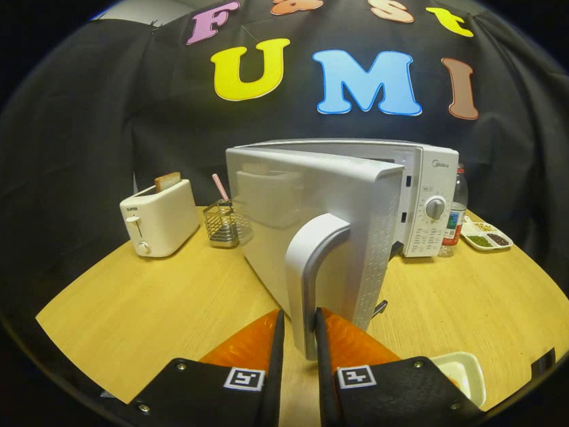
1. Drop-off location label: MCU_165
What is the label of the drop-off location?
MCU_165
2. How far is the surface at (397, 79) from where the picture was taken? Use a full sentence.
The surface at (397, 79) lies at roughly 20.9 in from the camera.
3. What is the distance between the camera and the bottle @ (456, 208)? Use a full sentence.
From where the picture was taken, the bottle @ (456, 208) is about 12.9 in away.
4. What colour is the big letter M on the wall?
The letter M is blue.
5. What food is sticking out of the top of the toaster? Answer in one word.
Bread
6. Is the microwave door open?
Yes, it is open.
